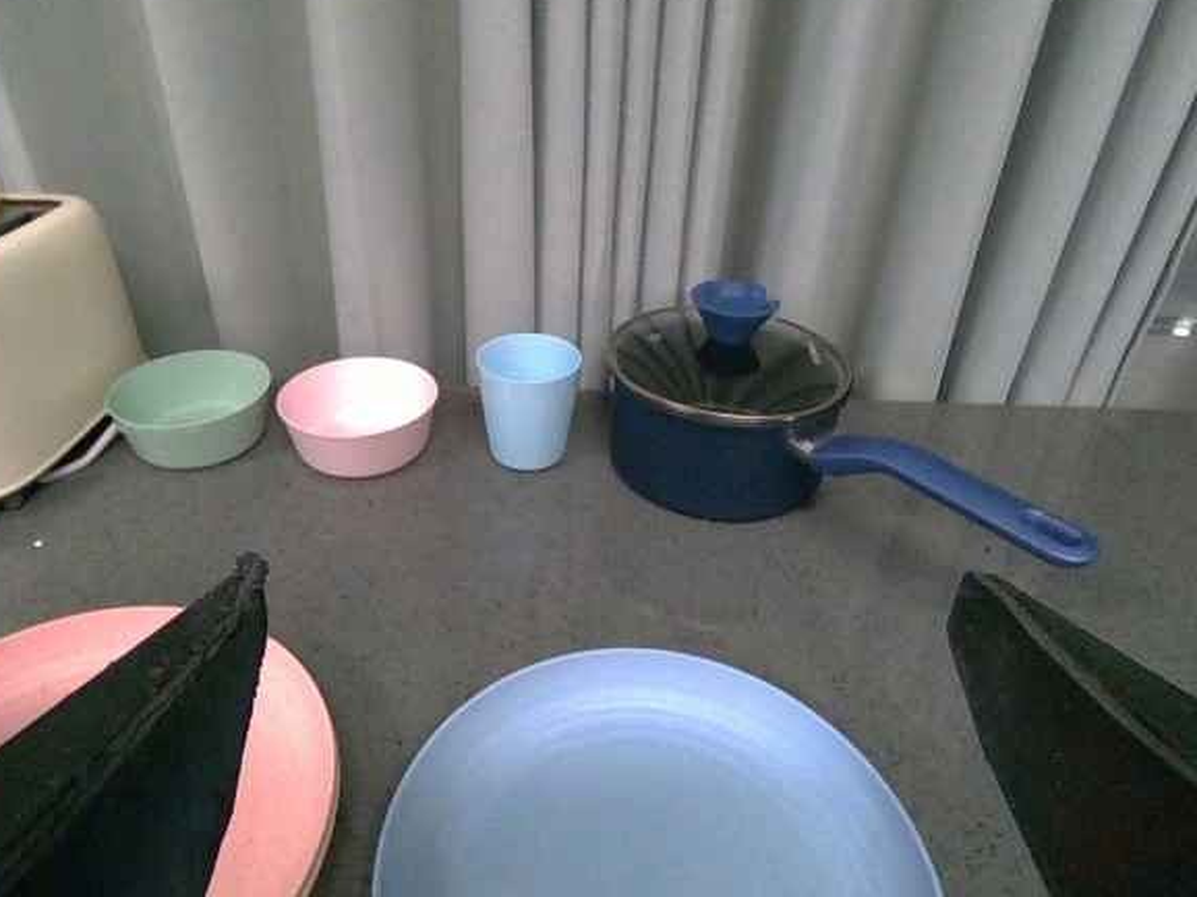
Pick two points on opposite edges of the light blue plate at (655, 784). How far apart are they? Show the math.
Real size ≈ 20.9 cm
Edge pixels: (404, 772), (879, 772)
Apparent size = 879 - 404 = 475 px
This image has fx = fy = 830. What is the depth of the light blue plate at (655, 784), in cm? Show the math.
Depth = focal length * real size / apparent size = 830 * 20.9 / 475 = 36.5 cm
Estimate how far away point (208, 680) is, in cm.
8.3
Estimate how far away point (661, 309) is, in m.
0.64
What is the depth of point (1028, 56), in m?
0.56
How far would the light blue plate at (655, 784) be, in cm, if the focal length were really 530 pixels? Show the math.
Depth = focal length * real size / apparent size = 530 * 20.9 / 475 = 23.3 cm
